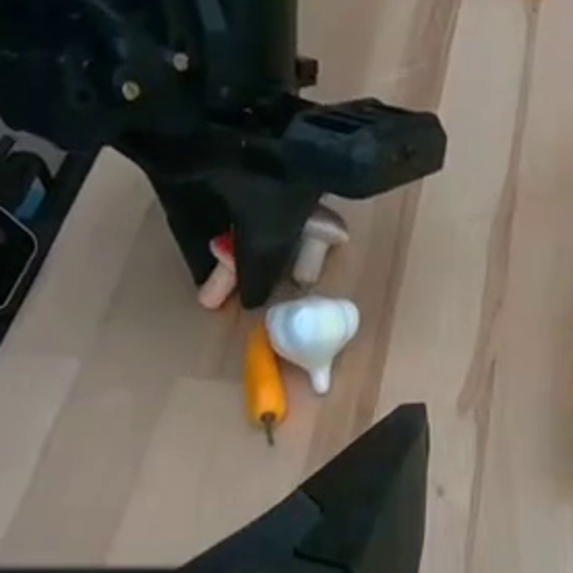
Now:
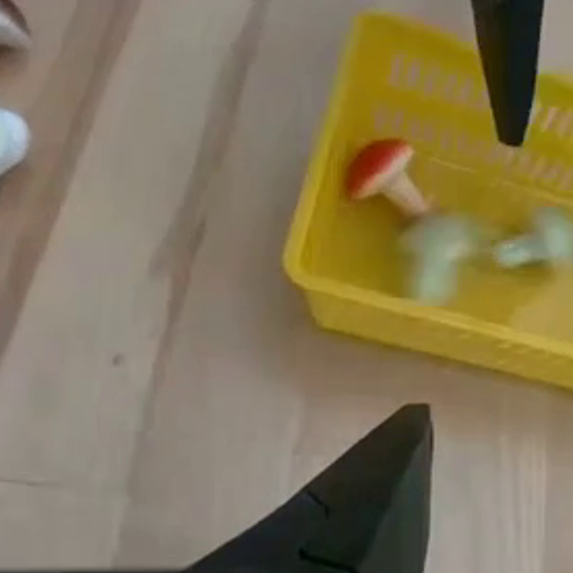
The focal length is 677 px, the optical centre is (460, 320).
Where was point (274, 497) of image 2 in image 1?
out of view
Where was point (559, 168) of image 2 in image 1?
out of view
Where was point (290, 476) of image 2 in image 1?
out of view
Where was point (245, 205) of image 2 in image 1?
[527, 342]
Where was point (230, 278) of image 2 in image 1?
[523, 409]
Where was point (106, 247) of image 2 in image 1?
[421, 395]
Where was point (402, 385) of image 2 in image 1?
out of view
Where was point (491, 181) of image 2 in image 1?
out of view
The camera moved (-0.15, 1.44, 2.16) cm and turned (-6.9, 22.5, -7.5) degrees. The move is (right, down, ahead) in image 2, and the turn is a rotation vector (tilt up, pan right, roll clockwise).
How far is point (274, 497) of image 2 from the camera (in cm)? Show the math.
Match in image 1: out of view, so can't triangulate
Estimated depth ≈ 22.1 cm
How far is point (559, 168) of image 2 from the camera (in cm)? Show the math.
Match in image 1: out of view, so can't triangulate
Estimated depth ≈ 28.6 cm
